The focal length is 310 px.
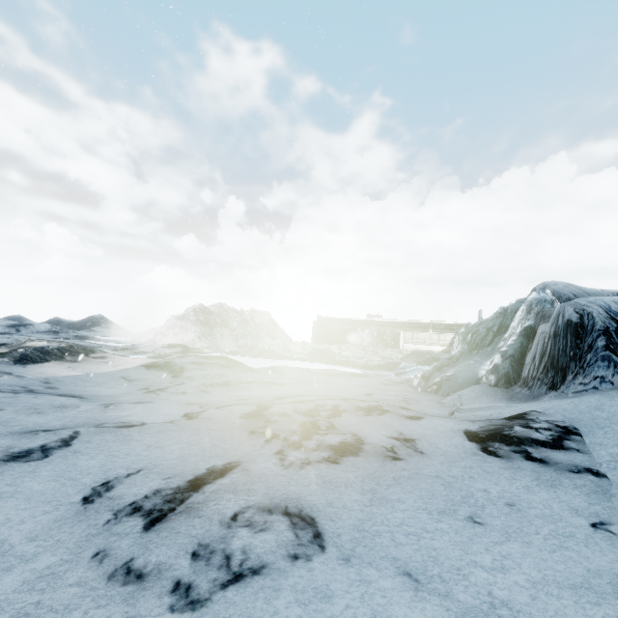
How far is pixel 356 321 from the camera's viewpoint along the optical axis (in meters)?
50.7

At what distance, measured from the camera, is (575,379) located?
7.36 metres

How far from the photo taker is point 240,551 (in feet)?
7.68

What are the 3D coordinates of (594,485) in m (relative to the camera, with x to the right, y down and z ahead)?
(3.45, 2.13, 3.74)

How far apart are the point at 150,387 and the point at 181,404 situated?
2.90 metres

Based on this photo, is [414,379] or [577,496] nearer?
[577,496]

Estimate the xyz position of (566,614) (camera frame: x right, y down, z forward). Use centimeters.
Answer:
(167, 199, 201)

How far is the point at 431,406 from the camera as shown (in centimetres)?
918

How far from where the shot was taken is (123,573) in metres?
2.15

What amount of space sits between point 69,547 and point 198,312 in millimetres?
34976

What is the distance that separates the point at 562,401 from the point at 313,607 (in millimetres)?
7292

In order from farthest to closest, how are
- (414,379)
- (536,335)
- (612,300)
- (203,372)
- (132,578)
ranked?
(414,379) → (203,372) → (536,335) → (612,300) → (132,578)

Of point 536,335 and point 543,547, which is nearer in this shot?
point 543,547

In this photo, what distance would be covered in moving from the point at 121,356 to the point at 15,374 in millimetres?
4655

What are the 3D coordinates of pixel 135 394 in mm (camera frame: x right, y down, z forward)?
(-4667, 2301, 8320)

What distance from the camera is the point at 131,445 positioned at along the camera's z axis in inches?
179

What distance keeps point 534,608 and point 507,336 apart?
11527mm

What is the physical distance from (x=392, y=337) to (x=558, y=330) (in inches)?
1508

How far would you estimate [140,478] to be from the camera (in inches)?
139

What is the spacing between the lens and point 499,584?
225 cm

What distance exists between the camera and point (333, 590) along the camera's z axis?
2.08 meters

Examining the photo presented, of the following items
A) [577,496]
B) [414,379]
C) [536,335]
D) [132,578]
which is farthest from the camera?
[414,379]

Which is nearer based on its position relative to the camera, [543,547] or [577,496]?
[543,547]
